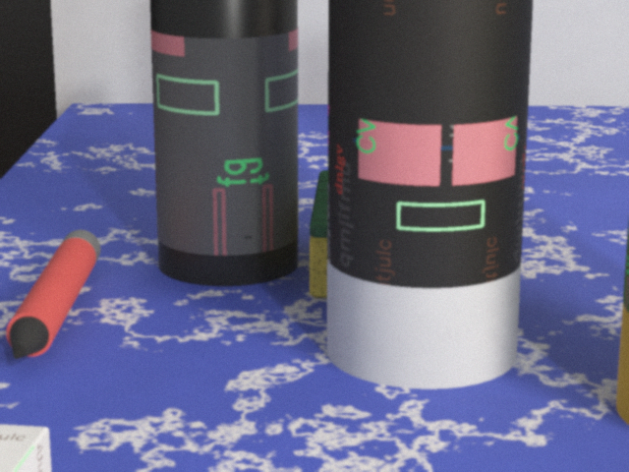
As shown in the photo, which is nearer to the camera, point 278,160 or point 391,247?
point 391,247

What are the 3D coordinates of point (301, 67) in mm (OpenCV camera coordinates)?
(-10, -124, 1030)

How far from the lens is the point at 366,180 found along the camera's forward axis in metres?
0.514

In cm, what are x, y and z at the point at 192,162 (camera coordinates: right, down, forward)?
(-5.5, -3.3, 62.7)

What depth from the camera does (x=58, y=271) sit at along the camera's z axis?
604mm

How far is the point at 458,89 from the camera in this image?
49.6 centimetres

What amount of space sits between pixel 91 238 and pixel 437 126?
0.727 ft

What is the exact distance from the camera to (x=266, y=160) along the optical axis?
0.631 meters

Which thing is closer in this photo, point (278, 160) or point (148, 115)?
point (278, 160)

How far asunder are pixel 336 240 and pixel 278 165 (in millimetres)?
109

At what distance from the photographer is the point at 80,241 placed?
647mm

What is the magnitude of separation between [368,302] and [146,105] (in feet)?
1.770

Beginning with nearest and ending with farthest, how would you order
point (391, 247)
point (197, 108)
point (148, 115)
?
point (391, 247) < point (197, 108) < point (148, 115)

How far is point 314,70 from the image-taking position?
1.031 meters

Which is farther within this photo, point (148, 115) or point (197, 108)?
point (148, 115)

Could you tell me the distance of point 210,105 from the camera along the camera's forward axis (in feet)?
2.025

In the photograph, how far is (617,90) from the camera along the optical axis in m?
1.030

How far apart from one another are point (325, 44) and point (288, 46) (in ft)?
1.320

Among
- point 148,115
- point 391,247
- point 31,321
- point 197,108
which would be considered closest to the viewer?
point 391,247

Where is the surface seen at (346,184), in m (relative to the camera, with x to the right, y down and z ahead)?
(0.012, -0.019, 0.522)

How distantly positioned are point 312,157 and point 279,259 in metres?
0.237

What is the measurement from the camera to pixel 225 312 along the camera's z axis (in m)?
0.609

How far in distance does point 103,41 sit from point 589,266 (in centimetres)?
48.5
